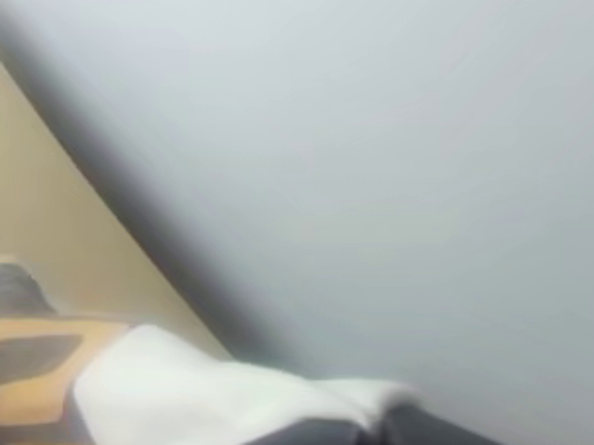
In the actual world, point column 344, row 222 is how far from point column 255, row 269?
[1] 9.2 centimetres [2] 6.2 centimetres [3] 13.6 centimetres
3
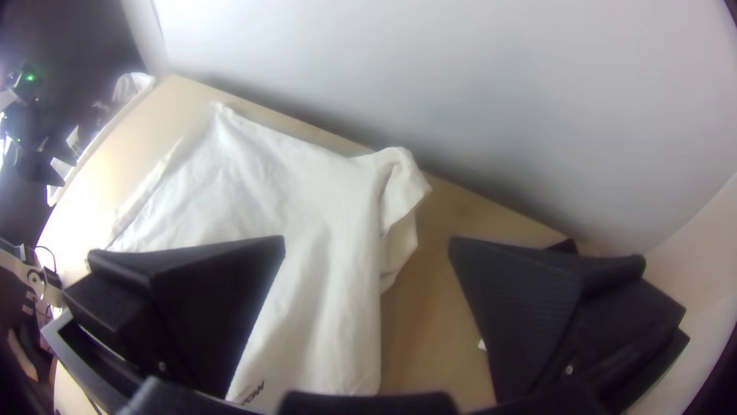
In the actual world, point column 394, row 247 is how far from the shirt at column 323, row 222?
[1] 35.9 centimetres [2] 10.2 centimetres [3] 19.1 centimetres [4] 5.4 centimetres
2
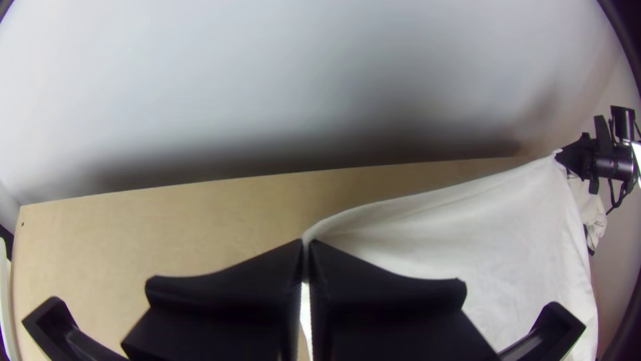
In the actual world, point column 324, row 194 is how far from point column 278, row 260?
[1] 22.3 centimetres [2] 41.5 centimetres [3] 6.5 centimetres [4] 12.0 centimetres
4
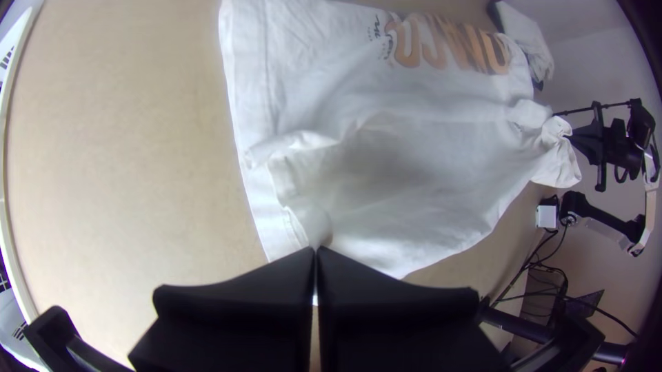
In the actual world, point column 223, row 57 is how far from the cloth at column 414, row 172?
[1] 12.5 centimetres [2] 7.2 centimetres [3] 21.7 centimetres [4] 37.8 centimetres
3
